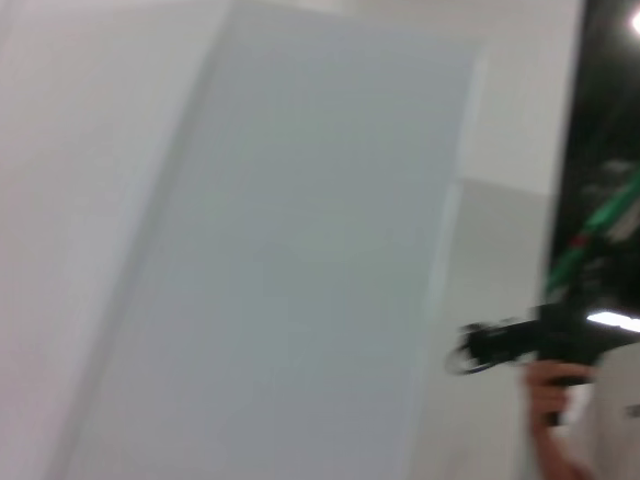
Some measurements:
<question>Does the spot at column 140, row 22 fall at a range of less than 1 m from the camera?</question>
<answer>Yes.</answer>
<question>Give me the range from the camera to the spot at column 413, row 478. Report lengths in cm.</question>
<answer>162.3 cm.</answer>
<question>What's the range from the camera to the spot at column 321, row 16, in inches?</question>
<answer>38.2 in.</answer>
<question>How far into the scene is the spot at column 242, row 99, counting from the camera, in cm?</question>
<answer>91.2 cm.</answer>
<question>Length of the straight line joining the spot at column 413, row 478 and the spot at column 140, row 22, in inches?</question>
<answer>50.4 in.</answer>
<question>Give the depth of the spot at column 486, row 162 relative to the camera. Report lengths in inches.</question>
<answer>76.9 in.</answer>
